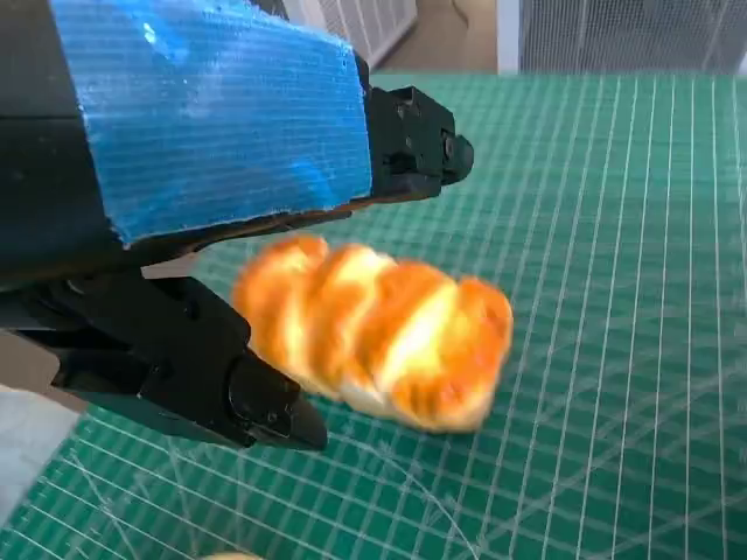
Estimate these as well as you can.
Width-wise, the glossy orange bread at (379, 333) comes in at 6 cm.
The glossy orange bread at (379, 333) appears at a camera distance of 15 cm.
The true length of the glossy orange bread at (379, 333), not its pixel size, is 11 cm.
